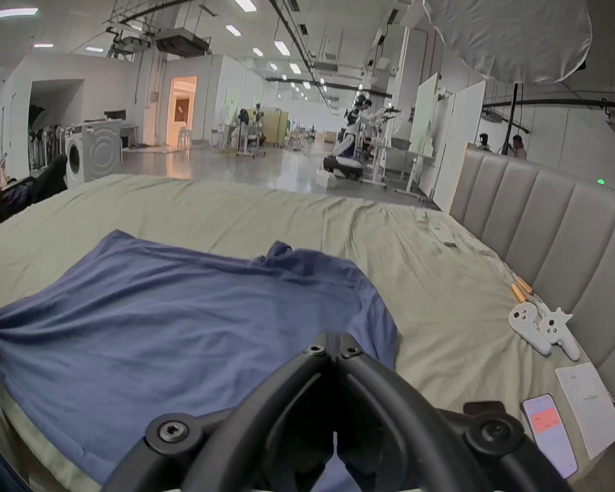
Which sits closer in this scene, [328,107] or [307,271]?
[307,271]

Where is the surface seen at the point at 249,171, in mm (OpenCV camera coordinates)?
(-1035, -1283, 3885)

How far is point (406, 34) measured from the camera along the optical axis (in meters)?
3.95

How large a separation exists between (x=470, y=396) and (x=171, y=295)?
500 mm

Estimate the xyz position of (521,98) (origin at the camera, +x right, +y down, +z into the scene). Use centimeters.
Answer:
(663.3, -466.9, 422.3)

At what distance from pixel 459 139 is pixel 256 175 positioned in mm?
3061

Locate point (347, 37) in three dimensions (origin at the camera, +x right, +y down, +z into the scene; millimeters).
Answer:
(1045, -6464, 5285)

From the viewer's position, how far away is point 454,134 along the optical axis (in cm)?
250.1

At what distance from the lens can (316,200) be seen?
36.79 inches

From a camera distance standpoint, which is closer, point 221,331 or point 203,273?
point 221,331

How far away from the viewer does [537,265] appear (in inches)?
17.08

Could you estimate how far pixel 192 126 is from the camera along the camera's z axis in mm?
6129

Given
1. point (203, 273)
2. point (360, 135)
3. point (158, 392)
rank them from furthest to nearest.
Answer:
point (360, 135), point (203, 273), point (158, 392)

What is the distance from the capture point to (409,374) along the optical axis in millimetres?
277

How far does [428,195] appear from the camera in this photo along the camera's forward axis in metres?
3.35

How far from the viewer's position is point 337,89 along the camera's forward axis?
604.4 cm

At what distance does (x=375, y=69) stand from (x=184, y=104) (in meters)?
6.04

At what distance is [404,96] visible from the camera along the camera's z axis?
181.21 inches

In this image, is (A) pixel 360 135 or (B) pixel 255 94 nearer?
(A) pixel 360 135

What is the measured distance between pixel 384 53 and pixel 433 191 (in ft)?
17.23

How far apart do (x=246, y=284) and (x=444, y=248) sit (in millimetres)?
594

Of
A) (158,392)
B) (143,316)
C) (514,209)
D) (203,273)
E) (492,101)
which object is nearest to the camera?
(158,392)

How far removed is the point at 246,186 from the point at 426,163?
12.175 feet
